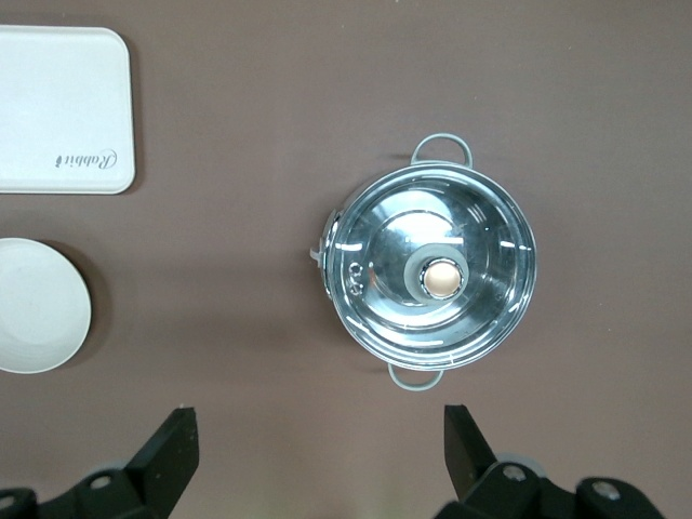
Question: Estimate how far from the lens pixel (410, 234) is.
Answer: 57.4 cm

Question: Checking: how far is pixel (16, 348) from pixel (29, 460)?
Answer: 18.1 cm

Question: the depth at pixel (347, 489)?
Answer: 65.4 cm

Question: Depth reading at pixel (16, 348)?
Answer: 61.4 cm

